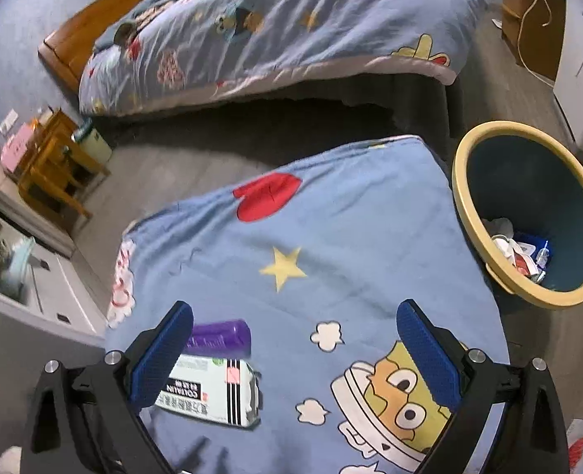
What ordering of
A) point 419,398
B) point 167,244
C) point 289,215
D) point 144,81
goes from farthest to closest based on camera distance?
point 144,81 → point 167,244 → point 289,215 → point 419,398

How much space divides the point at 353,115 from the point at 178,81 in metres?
0.557

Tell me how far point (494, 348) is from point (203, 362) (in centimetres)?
29.3

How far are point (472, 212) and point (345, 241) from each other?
14.0 cm

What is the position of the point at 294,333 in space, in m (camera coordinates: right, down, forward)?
(0.003, 0.097, 0.243)

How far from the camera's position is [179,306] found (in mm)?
100

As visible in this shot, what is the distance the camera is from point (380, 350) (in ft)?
0.685

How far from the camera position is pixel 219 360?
23.0 centimetres

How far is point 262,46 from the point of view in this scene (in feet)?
1.424

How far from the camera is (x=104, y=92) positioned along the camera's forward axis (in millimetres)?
898

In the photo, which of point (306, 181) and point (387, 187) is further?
point (306, 181)

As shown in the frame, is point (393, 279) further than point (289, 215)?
No

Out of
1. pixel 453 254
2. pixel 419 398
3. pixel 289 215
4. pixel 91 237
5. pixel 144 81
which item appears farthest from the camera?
pixel 91 237

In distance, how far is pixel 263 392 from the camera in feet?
0.728

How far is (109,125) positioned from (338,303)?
1.839 metres

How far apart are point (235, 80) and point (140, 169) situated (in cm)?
68.3

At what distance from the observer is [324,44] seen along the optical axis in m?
0.343

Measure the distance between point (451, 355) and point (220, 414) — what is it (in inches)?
9.13

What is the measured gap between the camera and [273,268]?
0.927ft

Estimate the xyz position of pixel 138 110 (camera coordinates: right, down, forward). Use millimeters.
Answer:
(-686, -565, 883)

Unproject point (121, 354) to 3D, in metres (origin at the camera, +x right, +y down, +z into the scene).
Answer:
(-0.057, 0.039, 0.064)

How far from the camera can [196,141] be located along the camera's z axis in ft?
2.892

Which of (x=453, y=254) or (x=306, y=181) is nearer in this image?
(x=453, y=254)
